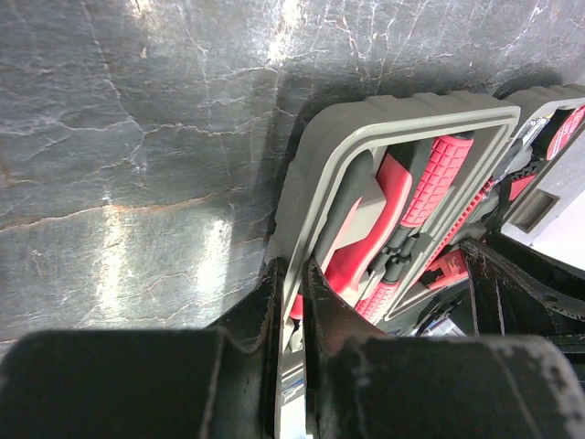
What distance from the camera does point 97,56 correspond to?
0.077 metres

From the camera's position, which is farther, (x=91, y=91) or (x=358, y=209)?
(x=358, y=209)

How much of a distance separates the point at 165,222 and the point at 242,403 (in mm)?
87

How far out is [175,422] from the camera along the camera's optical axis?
0.029 metres

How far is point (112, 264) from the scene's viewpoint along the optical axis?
121 millimetres

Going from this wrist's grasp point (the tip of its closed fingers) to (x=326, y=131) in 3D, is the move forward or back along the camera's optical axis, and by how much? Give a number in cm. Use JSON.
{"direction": "back", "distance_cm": 3.9}

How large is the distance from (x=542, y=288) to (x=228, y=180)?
222mm

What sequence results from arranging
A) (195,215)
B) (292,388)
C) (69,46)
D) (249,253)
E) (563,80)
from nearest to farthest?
(69,46), (195,215), (249,253), (563,80), (292,388)

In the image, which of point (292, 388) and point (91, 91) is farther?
point (292, 388)

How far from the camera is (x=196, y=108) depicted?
99 millimetres

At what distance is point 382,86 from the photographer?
137mm

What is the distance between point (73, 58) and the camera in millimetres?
75

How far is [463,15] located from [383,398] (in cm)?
15.2

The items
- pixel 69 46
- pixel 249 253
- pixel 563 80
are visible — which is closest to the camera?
pixel 69 46

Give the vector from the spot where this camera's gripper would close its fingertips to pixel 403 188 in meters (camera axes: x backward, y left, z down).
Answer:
(-0.002, -0.046, -0.033)

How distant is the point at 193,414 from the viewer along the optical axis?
3.0 centimetres

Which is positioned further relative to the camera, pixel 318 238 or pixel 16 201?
pixel 318 238

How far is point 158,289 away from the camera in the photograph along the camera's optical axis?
143 mm

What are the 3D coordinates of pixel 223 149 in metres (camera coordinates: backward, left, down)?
(-0.114, 0.024, -0.023)

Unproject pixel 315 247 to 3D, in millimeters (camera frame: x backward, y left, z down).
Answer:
(-141, -7, 11)

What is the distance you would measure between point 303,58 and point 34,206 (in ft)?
0.280

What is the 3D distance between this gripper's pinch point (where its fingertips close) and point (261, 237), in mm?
22

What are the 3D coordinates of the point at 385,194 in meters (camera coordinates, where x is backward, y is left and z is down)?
(-0.156, -0.038, -0.011)

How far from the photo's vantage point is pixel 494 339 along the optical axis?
0.112ft

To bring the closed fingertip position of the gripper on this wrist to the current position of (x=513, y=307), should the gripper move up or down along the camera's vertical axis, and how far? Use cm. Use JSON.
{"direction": "down", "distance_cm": 4.2}

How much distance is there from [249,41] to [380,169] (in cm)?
8.1

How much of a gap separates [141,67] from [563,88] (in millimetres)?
225
